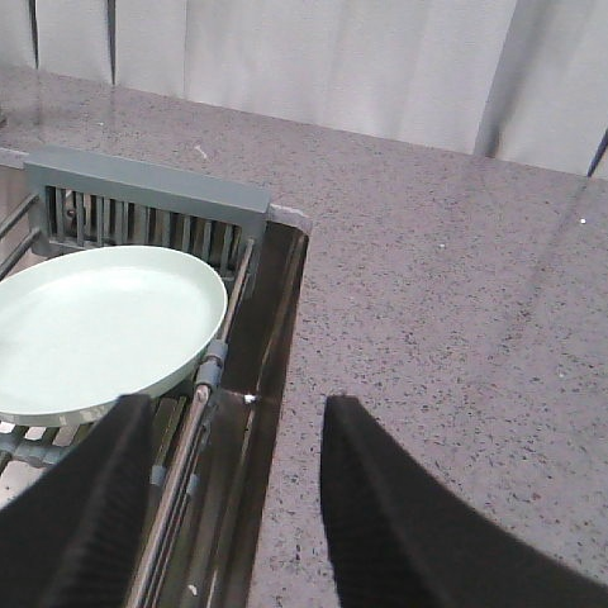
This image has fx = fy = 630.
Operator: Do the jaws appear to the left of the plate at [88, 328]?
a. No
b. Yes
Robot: a
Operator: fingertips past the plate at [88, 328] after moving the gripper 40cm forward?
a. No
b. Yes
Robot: b
